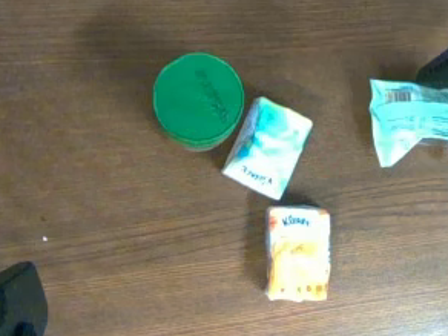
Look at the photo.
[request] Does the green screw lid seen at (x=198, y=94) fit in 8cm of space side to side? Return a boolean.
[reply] true
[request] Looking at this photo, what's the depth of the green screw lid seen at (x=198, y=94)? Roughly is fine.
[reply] 36cm
